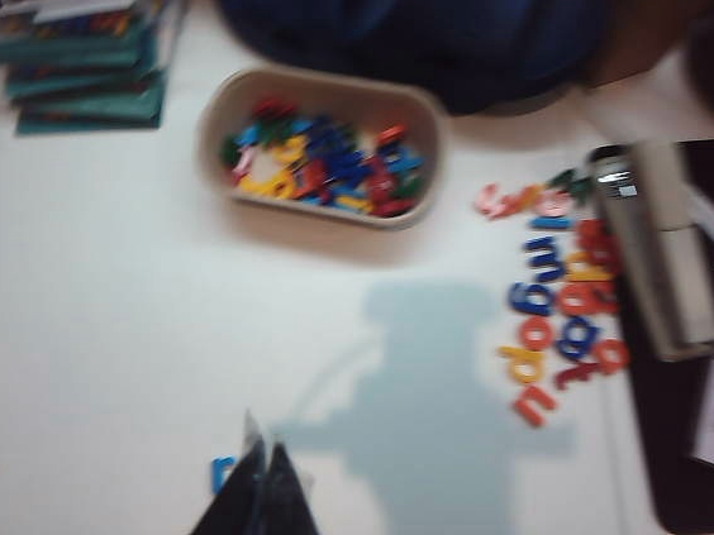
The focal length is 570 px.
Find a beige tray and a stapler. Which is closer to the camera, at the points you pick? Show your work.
Beige tray: pixel (376, 105), depth ≈ 46.5 cm
Stapler: pixel (648, 200), depth ≈ 40.6 cm
Depths: 40.6 < 46.5
Closer: stapler
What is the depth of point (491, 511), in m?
0.393
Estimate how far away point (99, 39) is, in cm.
48.6
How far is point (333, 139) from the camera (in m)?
0.478
